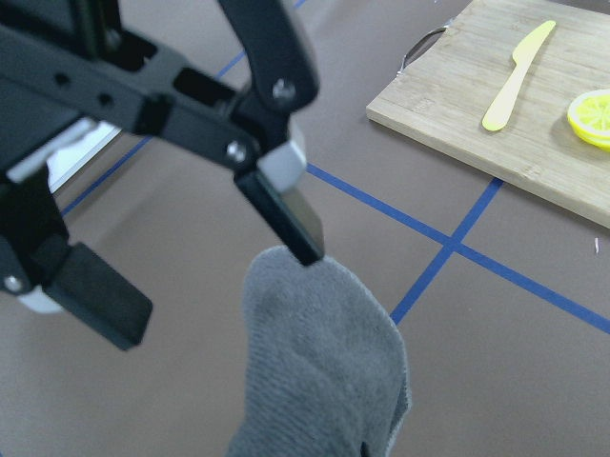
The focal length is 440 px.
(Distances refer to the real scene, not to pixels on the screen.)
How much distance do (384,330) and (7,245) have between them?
0.482ft

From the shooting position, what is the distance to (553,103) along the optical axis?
0.42 m

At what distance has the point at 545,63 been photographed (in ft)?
1.49

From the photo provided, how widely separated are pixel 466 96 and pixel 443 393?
296 millimetres

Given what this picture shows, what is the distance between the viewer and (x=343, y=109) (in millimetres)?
514

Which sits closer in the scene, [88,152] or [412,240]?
[412,240]

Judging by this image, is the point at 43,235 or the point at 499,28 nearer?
the point at 43,235

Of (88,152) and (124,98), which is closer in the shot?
(124,98)

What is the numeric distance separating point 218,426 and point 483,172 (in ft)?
1.07

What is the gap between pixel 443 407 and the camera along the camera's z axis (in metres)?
0.32

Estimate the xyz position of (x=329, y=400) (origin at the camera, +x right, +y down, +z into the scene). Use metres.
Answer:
(0.008, 0.060, 0.151)

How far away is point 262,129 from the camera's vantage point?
0.12 m

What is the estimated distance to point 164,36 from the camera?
70.4cm

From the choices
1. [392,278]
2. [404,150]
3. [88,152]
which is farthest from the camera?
[88,152]

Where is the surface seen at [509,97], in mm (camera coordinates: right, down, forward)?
(200, -128, 433)

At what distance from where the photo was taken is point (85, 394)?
0.40 meters

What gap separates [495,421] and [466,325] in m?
0.07

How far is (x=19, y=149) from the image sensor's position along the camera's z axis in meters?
0.12

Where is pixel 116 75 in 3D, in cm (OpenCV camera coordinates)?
(-4.5, -3.6, 10.5)

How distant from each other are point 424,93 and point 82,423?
0.46 meters

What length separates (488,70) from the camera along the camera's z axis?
0.47 metres

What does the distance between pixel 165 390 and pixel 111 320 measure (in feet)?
0.83

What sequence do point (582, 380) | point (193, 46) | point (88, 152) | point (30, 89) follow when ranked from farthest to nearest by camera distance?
point (193, 46) > point (88, 152) > point (582, 380) > point (30, 89)
